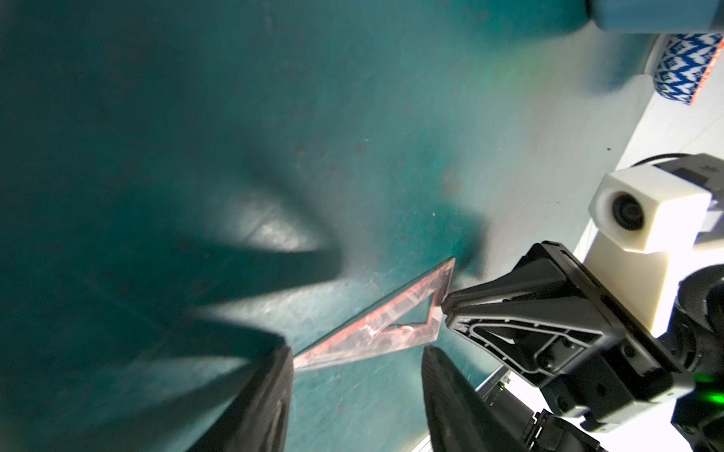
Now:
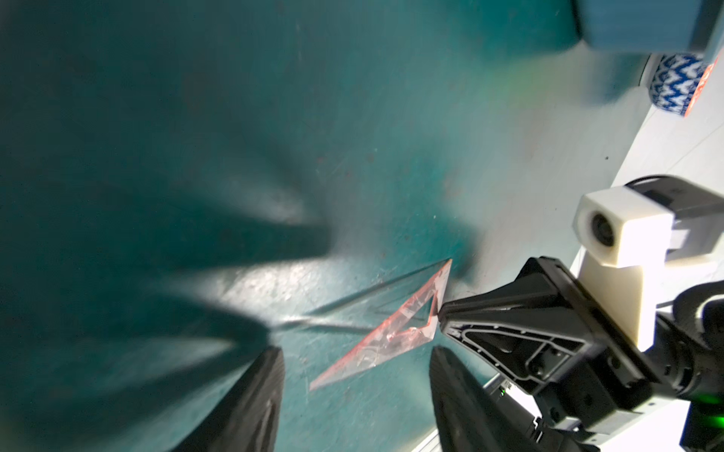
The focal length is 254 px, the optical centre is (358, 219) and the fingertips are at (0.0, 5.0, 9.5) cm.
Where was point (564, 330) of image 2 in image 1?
[580, 322]
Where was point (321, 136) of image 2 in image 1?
[300, 123]
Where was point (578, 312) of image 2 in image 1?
[593, 302]
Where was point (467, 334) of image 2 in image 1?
[475, 329]
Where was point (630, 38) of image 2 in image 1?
[645, 16]
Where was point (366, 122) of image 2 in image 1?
[354, 108]
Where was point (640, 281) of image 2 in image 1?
[663, 267]
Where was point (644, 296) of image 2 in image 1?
[666, 283]
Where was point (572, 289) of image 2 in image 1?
[580, 275]
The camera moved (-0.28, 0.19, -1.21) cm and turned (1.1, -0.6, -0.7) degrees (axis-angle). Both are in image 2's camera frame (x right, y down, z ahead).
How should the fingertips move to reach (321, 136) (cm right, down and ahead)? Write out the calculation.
Match in image 1: (300, 123)
Lens distortion: small
Corrected for the turn = (300, 123) rotated by (-1.1, 0.6, 0.7) degrees = (304, 128)
Disparity in x = 304 - 321 = -17 px
Pixels from centre = 304 - 358 = -54 px
Depth = (focal length · move right - pixels from centre · move ahead) / disparity = (254 · (-0.28) - (-54) · (-1.21)) / (-17) = (-71.12 - 65.34) / (-17) = -136.46 / (-17) = 8.0 cm
Right of the camera = (x - centre x) · depth / focal length = (321 - 358) · 8.0 / 254 = -1.2 cm
Down from the camera = (y - centre y) · depth / focal length = (136 - 219) · 8.0 / 254 = -2.6 cm
From the fingertips = (right, down, depth) - fingertips = (-1.2, -2.6, 8.0) - (0.0, 5.0, 9.5) = (-1.2, -7.6, -1.5) cm
Between the fingers? no
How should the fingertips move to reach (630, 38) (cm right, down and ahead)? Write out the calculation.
Match in image 1: (645, 16)
Lens distortion: small
Corrected for the turn = (645, 16) rotated by (-1.1, 0.6, 0.7) degrees = (649, 25)
Disparity in x = 649 - 630 = 19 px
Pixels from centre = 649 - 358 = 291 px
Depth = (focal length · move right - pixels from centre · move ahead) / disparity = (254 · (-0.28) - 291 · (-1.21)) / 19 = (-71.12 - (-352.11)) / 19 = 280.99 / 19 = 14.8 cm
Right of the camera ≈ 16.0 cm
Down from the camera ≈ -9.9 cm
From the fingertips = (right, down, depth) - fingertips = (16.0, -9.9, 14.8) - (0.0, 5.0, 9.5) = (16.0, -14.9, 5.3) cm
Between the fingers? no
